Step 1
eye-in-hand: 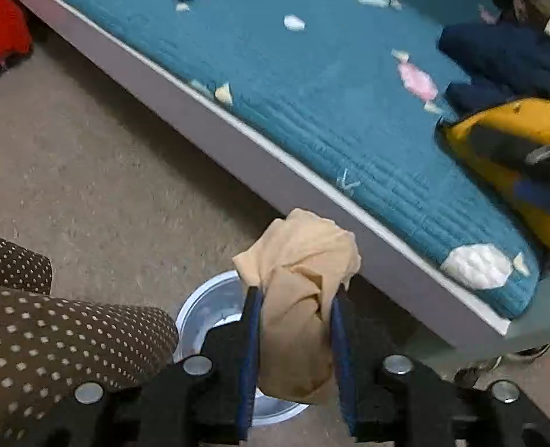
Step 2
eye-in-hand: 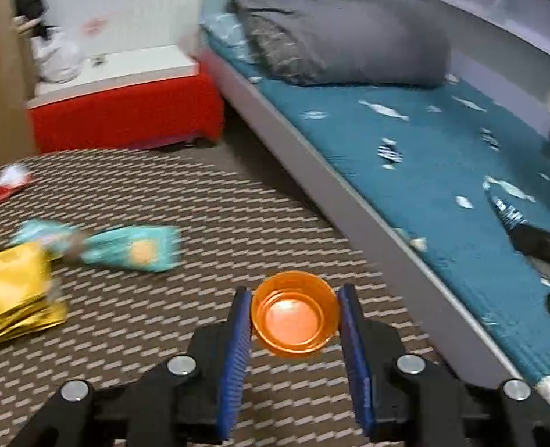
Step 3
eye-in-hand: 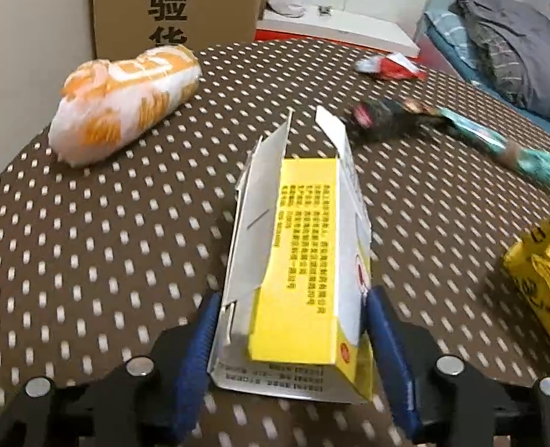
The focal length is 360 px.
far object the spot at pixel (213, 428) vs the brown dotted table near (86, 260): the brown dotted table near (86, 260)
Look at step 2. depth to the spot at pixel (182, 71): 128.2 centimetres
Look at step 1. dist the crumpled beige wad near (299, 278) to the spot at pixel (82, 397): 7.5 centimetres
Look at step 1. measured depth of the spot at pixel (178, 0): 59.4 centimetres
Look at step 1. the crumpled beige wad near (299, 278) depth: 11.5 centimetres
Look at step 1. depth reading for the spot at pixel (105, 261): 78.5 centimetres
